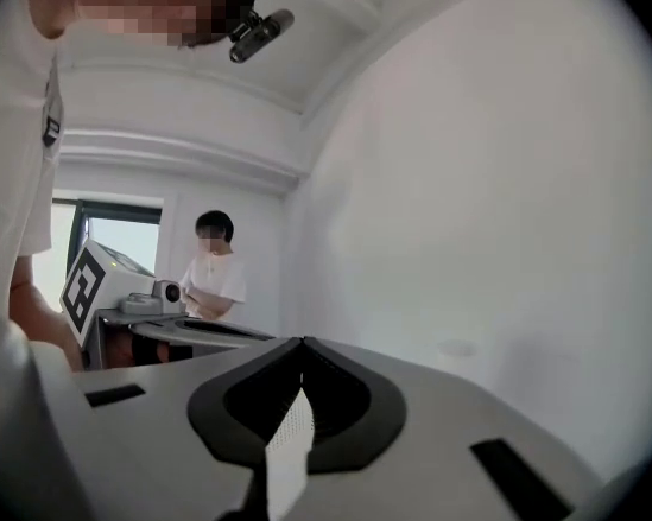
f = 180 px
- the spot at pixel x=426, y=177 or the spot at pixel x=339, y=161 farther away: spot at pixel x=339, y=161
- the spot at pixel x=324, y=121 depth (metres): 1.201
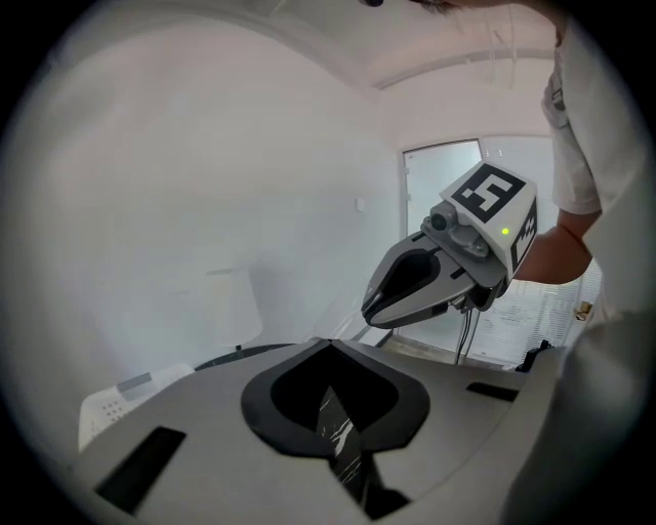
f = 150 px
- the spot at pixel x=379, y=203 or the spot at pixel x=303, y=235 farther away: spot at pixel x=379, y=203
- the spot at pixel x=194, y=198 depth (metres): 0.416
